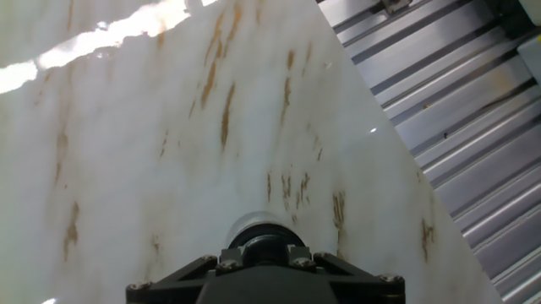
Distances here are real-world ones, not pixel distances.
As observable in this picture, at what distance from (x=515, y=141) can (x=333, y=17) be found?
24.5 centimetres

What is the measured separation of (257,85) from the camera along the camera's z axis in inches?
15.90

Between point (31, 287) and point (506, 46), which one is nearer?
point (31, 287)

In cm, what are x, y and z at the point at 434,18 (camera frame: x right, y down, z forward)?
(18.3, -14.7, 43.3)

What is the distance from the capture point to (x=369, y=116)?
0.412m

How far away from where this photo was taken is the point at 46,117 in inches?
15.00

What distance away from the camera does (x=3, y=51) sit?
0.384 meters

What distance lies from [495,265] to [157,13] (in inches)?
17.59

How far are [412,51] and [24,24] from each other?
0.409 meters

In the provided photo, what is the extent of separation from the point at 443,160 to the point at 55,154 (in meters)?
0.401

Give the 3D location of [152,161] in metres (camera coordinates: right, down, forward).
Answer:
(-0.121, 0.013, 0.386)

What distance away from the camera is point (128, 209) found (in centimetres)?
37.9

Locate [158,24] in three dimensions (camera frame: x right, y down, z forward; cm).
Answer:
(-12.0, -13.0, 40.1)

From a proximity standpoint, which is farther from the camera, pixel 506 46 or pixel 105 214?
pixel 506 46

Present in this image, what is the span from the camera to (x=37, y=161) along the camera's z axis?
1.233 feet

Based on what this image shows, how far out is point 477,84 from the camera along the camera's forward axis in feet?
1.409

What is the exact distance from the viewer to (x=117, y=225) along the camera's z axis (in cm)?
37.6

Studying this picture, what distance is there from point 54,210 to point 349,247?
29.5 centimetres

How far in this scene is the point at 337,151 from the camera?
40.4cm

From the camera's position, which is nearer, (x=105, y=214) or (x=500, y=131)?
(x=105, y=214)

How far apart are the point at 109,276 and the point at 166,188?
0.098 metres
